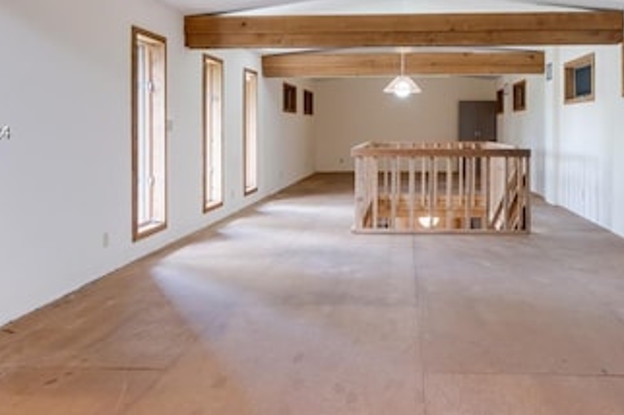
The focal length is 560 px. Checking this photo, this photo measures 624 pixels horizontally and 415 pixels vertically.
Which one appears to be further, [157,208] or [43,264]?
[157,208]

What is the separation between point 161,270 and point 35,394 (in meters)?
2.14

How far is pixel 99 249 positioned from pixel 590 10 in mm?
5248

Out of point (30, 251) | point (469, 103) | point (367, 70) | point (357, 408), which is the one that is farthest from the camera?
point (469, 103)

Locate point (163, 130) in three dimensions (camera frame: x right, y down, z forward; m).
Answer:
(-1.45, -0.79, 5.80)

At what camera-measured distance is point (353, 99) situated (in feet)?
45.3

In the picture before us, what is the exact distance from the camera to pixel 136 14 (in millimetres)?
5132

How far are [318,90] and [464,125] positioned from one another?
3716 mm

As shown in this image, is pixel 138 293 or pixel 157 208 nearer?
pixel 138 293

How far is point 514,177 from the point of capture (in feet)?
20.6

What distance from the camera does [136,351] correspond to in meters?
3.23

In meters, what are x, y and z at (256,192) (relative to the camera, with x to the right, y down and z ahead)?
(-0.83, -0.27, 9.11)

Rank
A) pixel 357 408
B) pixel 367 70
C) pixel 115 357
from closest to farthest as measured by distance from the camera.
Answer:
pixel 357 408
pixel 115 357
pixel 367 70

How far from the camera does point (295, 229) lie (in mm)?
6638

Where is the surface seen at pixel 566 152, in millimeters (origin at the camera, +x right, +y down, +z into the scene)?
(3637, -784, 7613)

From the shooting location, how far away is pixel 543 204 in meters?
8.18

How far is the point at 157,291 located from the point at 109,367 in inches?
50.8

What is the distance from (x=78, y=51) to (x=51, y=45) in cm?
32

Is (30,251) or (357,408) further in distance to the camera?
(30,251)

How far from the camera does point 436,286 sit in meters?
4.22

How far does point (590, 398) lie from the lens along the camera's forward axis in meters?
2.46

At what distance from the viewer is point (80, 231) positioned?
4462mm

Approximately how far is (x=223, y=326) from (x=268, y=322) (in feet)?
0.85
